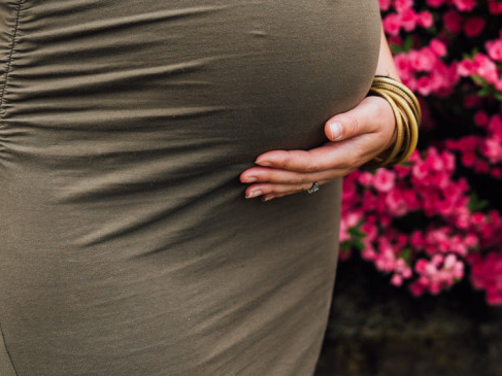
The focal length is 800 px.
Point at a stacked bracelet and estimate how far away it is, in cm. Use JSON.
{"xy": [400, 118], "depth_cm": 72.0}
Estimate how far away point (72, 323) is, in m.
0.594
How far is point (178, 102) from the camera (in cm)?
59.0
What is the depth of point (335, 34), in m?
0.627
